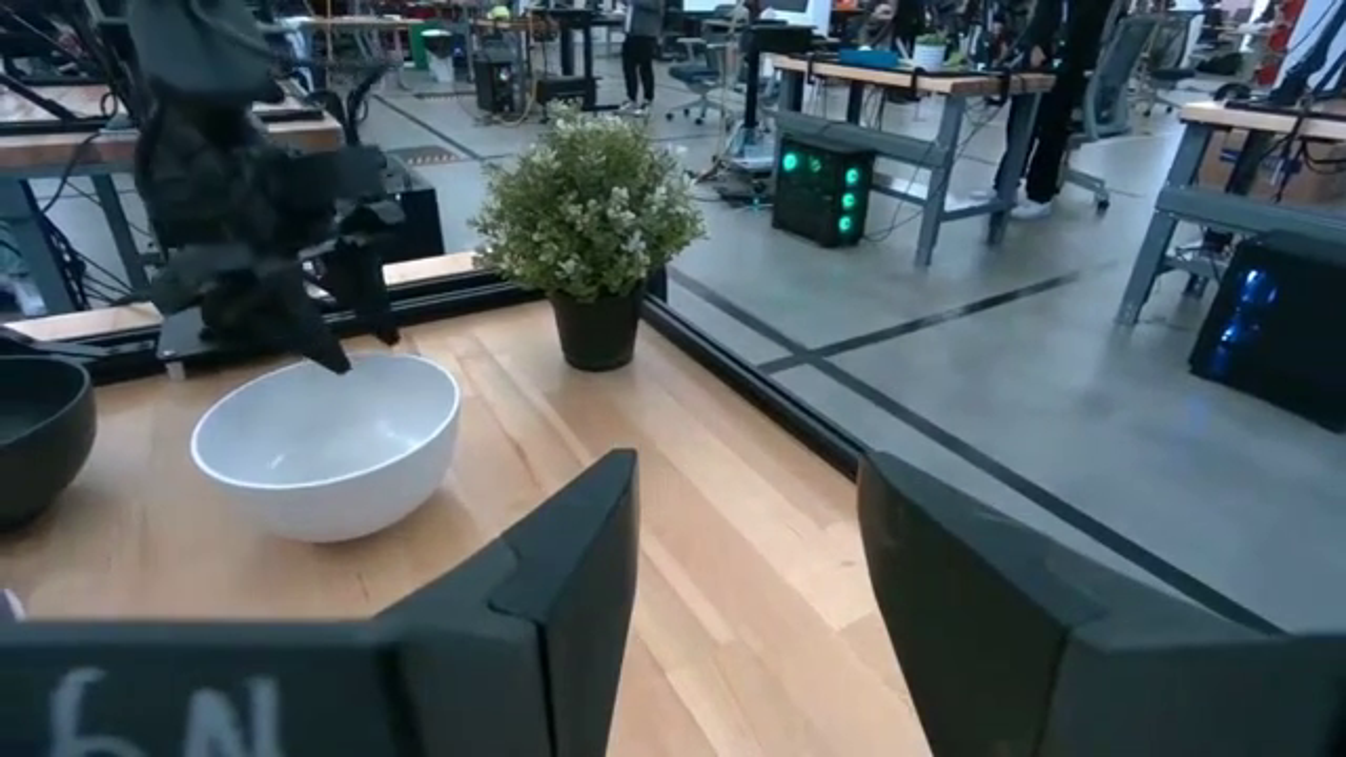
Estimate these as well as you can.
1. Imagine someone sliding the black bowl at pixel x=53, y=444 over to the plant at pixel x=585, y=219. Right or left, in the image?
right
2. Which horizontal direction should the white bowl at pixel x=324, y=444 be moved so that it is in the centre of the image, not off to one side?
right
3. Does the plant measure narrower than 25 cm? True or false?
true
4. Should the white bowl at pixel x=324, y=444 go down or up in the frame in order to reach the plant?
up
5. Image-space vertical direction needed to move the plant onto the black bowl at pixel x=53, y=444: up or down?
down
